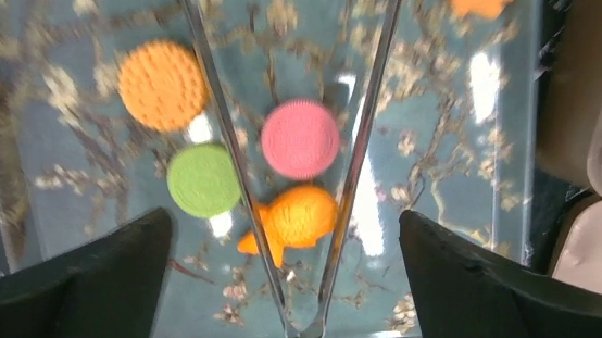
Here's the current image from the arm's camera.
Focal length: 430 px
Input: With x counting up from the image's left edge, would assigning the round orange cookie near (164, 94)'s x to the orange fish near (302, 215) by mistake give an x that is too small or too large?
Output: too small
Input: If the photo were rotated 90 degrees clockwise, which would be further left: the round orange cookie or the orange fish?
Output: the orange fish
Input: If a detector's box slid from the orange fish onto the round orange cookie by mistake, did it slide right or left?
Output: left
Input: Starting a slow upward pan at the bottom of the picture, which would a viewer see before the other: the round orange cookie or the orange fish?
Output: the orange fish
